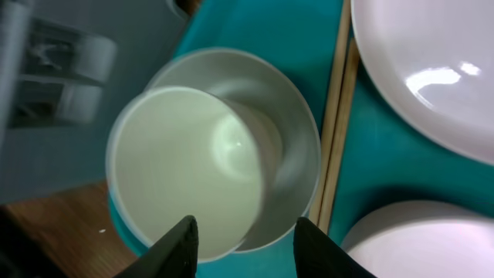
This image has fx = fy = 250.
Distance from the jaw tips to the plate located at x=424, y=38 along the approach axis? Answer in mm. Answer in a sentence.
In the pointing direction, the distance still to close between the jaws and the plate located at x=424, y=38 is 91 millimeters.
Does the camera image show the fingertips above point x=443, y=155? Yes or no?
No.
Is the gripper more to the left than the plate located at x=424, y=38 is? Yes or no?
yes
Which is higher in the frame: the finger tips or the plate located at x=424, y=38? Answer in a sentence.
In the frame, the plate located at x=424, y=38 appears higher than the finger tips.
